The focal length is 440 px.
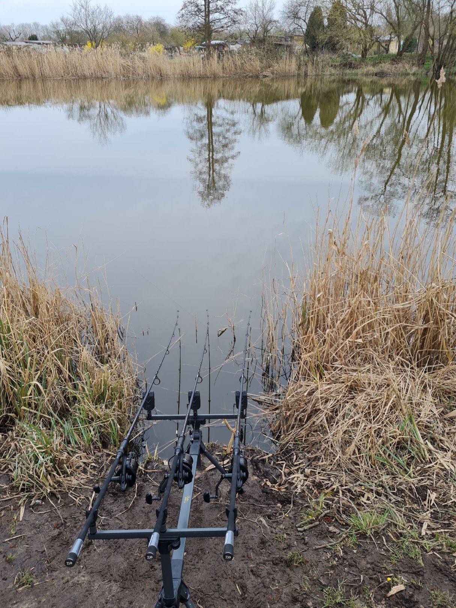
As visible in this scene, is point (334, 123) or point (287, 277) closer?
point (287, 277)

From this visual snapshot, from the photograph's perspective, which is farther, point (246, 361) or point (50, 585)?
point (246, 361)

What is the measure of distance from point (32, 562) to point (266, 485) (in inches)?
44.1

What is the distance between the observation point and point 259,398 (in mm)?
3096

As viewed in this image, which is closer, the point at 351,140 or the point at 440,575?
the point at 440,575

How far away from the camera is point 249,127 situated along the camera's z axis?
11.5 m

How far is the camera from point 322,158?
28.5ft

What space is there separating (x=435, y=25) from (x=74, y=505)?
2829cm

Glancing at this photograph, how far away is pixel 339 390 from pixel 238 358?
1122mm

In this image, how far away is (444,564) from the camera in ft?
5.88

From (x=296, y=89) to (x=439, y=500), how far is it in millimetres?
18431

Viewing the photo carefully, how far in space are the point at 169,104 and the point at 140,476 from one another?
14.7 metres

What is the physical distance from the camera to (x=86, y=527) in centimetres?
130

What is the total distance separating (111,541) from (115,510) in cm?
19

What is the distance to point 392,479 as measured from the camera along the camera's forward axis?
222cm

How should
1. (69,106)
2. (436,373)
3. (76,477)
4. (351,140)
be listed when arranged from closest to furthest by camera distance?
(76,477), (436,373), (351,140), (69,106)

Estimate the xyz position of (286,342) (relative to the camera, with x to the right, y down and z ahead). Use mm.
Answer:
(505, 326, 3773)

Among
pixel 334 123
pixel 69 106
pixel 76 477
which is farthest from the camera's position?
pixel 69 106

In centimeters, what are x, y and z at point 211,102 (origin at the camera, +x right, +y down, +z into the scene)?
(-54, -658, 1437)

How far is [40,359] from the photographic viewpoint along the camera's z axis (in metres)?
2.92

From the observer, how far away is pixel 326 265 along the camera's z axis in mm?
3008

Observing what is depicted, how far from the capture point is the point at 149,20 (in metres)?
49.5

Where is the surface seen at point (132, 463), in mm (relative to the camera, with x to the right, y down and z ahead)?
(-365, 608, 1683)
